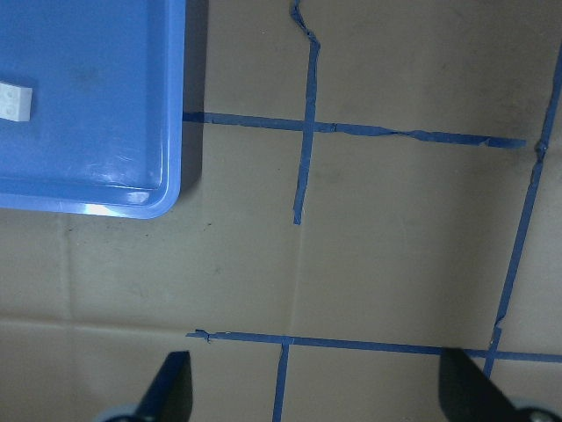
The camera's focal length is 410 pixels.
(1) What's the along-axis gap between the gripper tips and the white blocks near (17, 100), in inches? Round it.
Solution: 9 in
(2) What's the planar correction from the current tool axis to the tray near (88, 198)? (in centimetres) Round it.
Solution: Left: 20 cm, then up: 4 cm
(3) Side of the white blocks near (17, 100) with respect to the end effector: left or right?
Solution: Left
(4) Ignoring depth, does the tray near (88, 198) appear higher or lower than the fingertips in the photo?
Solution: Higher
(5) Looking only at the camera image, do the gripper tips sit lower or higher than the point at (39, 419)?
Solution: Higher
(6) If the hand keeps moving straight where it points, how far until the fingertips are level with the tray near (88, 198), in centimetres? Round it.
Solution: 25 cm
